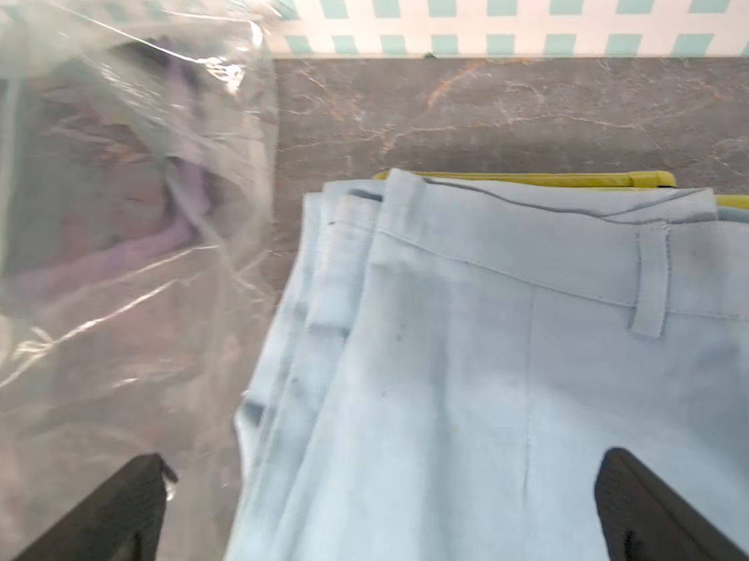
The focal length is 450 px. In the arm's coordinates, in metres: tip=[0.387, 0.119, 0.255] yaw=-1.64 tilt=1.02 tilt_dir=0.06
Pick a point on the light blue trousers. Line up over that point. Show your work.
Light blue trousers: at (506, 329)
Where the gripper would land: (435, 511)
Gap right in the picture ≈ 0.040 m
Gap up in the picture ≈ 0.074 m
Picture right, in the arm's axes = (cos(yaw), sin(yaw)) = (cos(-1.64), sin(-1.64)) = (-0.069, -0.998)
Picture up, in the arm's axes = (-sin(yaw), cos(yaw)) = (0.998, -0.069)
Move = gap right × picture right + gap up × picture up = 0.040 × (-0.069, -0.998) + 0.074 × (0.998, -0.069) = (0.071, -0.045) m
New position = tip + move = (0.387, 0.119) + (0.071, -0.045) = (0.458, 0.074) m
Distance to move = √(0.071² + (-0.045)²) = 0.084 m
Already lined up (within 0.02 m)? 0.084 ≥ 0.02, so no
